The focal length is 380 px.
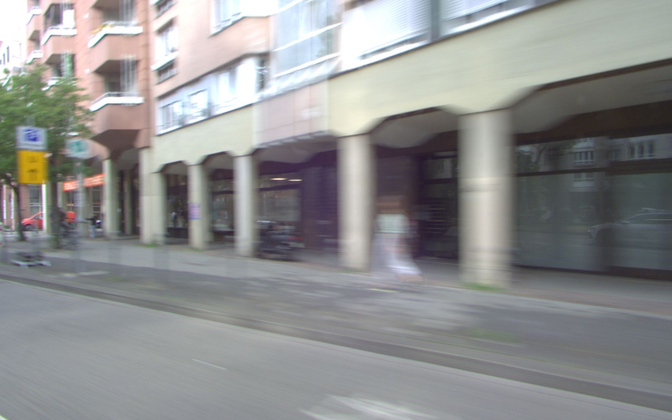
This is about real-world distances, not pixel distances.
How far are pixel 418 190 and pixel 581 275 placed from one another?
4.53 meters

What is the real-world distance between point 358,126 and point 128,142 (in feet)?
44.6

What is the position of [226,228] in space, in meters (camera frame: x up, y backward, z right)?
(-0.81, -17.86, -5.11)

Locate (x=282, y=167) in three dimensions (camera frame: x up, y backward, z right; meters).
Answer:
(1.57, -14.81, -2.05)

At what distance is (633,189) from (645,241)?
103 centimetres

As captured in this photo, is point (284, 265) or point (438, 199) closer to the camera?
point (284, 265)

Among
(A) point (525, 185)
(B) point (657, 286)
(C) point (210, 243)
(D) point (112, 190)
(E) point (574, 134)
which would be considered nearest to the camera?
(B) point (657, 286)

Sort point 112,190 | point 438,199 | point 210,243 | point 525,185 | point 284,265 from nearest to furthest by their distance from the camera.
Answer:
point 525,185, point 284,265, point 438,199, point 210,243, point 112,190

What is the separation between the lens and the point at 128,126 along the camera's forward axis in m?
17.1

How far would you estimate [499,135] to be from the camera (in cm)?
691

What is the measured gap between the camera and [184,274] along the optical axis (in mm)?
9027

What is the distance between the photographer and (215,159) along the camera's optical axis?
14.3 meters

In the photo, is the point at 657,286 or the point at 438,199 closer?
the point at 657,286

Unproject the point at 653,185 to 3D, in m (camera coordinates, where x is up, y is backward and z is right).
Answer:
(0.47, -7.56, 6.25)

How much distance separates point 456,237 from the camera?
13030mm

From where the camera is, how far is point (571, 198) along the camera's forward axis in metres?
8.51

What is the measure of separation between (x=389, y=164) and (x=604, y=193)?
535 centimetres

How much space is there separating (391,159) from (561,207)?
15.1 ft

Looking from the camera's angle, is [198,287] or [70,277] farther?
[70,277]

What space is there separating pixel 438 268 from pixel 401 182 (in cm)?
274

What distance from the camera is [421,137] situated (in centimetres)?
1031

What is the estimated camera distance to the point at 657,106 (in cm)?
750

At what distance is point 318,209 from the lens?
13.5m
